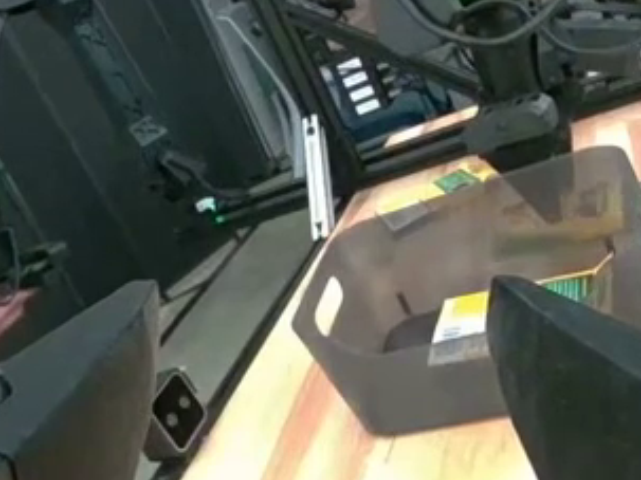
**Question:** the spot at column 218, row 366 vs the spot at column 348, row 165, which is further away
**Answer:** The spot at column 348, row 165.

**Question:** what depth is the spot at column 142, row 377 at
(Unit: metres)
**Answer:** 0.091 m.

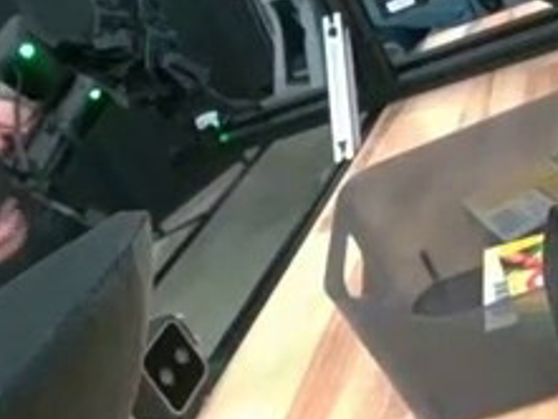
**Question:** the spot at column 513, row 349 vs the spot at column 263, row 283, which is further away
**Answer:** The spot at column 263, row 283.

**Question:** what depth is the spot at column 319, row 389 at
(Unit: metres)
**Answer:** 0.440 m.

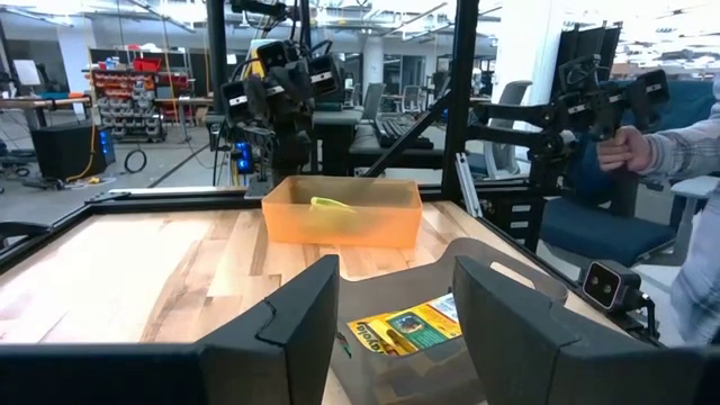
**Question:** the spot at column 33, row 332 vs the spot at column 465, row 134, which is further away
**Answer:** The spot at column 465, row 134.

**Question:** what depth is the spot at column 563, row 240 at
(Unit: metres)
**Answer:** 1.364 m.

